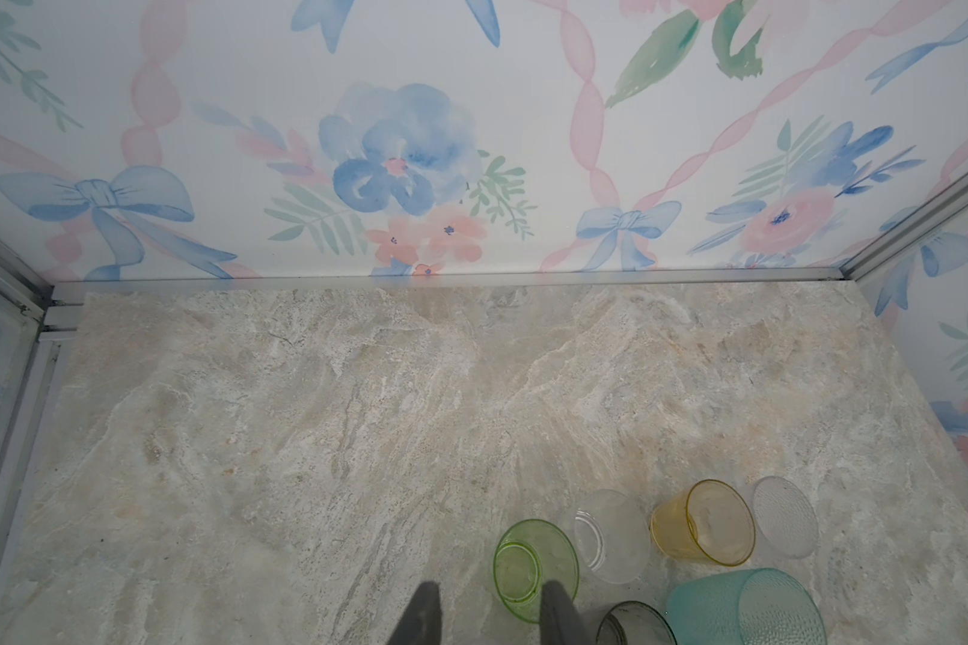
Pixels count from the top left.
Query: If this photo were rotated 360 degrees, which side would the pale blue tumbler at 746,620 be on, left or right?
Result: right
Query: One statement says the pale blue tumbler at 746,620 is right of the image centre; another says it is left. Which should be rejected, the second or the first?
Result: the second
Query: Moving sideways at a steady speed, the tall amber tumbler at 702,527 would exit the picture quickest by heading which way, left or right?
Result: right
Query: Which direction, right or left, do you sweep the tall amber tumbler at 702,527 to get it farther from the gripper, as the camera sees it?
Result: right
